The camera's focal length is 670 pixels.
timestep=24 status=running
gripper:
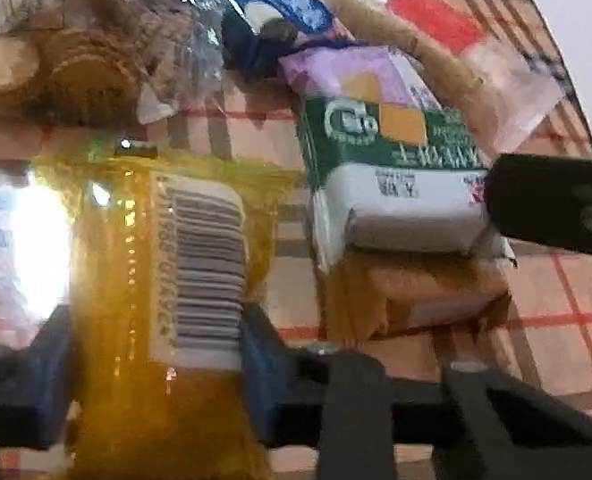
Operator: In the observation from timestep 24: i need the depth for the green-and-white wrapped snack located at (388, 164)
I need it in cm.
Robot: 19.6 cm
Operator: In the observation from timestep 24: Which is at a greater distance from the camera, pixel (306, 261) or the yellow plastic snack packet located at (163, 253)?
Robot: Pixel (306, 261)
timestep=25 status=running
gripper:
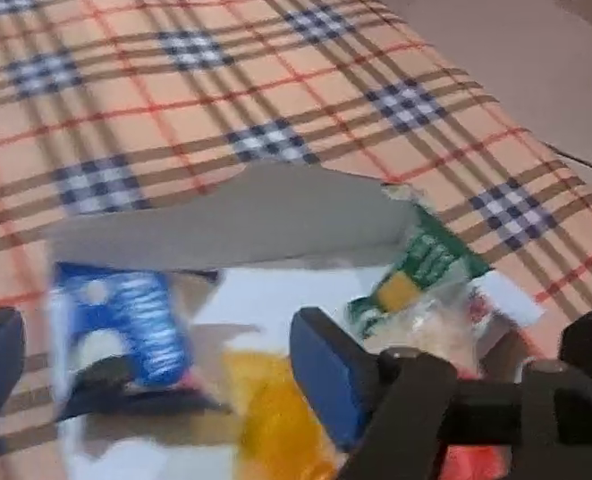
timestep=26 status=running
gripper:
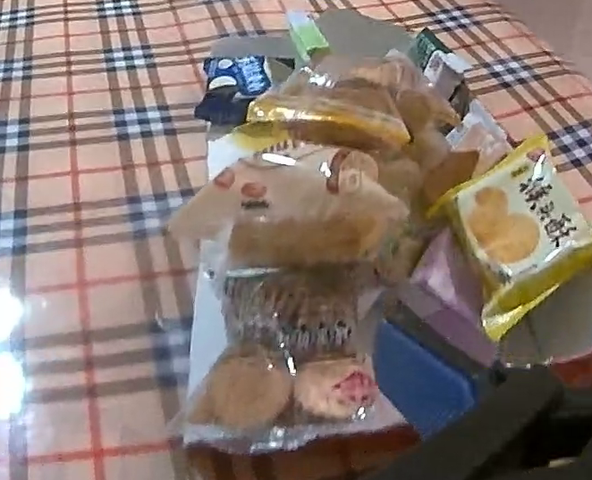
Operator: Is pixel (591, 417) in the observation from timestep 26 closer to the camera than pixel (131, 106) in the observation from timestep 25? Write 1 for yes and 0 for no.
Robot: 1
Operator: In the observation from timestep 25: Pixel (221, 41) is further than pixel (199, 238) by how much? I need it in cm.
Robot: 13.9 cm
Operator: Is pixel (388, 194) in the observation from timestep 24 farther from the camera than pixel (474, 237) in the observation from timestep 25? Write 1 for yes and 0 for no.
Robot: 0
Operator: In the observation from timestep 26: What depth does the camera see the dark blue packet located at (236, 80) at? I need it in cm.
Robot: 43.4 cm
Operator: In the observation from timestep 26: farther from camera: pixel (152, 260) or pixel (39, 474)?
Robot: Pixel (152, 260)
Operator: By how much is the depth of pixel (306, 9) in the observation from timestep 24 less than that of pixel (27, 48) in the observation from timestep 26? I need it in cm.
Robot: 23.0 cm
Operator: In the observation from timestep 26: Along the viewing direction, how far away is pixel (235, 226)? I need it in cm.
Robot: 25.4 cm
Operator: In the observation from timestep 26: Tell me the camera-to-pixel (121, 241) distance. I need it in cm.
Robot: 34.6 cm
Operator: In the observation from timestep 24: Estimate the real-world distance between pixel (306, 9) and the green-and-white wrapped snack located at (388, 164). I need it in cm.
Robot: 10.9 cm
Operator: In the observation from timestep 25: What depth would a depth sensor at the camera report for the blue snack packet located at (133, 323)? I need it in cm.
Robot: 23.2 cm
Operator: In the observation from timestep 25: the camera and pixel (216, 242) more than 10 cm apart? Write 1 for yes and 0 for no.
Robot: 1
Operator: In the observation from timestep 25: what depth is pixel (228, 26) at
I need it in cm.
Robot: 43.1 cm
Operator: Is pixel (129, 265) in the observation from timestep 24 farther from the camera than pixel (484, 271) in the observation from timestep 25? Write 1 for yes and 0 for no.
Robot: 0
